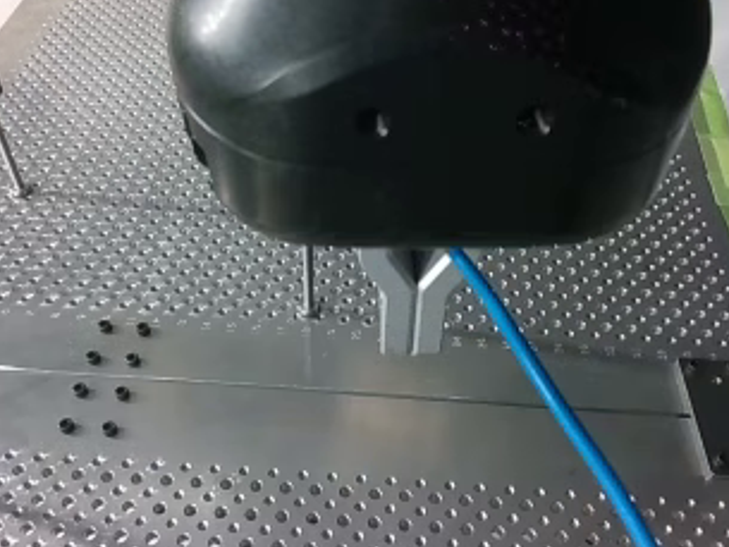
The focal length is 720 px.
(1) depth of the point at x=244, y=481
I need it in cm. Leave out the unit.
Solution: 48.4
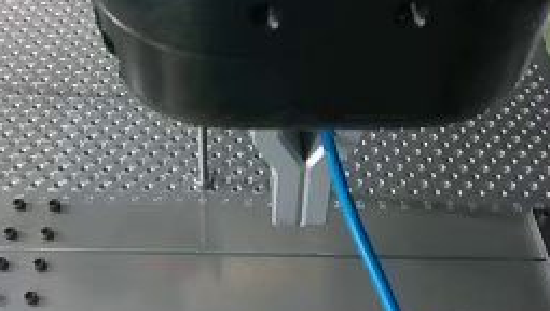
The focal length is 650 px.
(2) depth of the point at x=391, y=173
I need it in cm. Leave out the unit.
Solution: 61.2
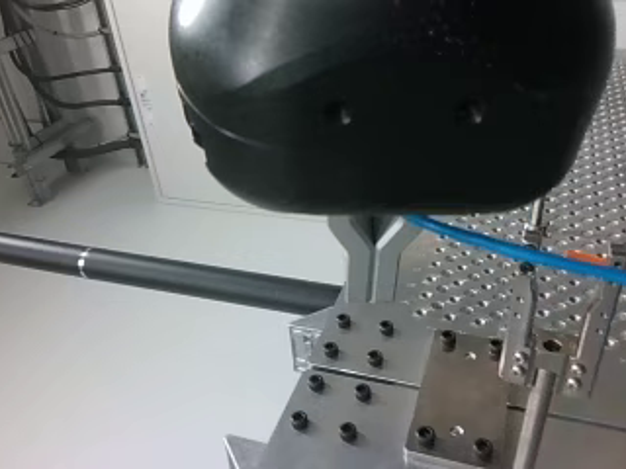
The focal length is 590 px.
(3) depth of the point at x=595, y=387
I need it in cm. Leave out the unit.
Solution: 34.9
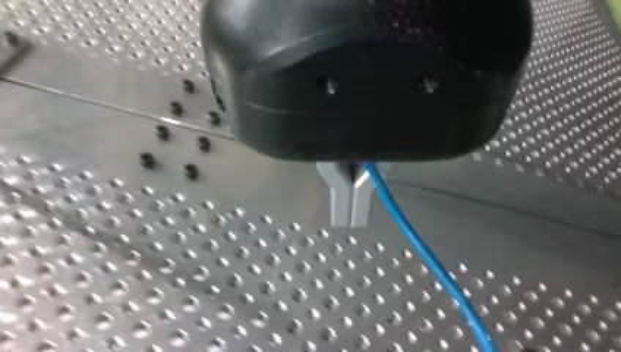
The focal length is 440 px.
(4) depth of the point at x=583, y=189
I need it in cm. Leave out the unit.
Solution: 40.1
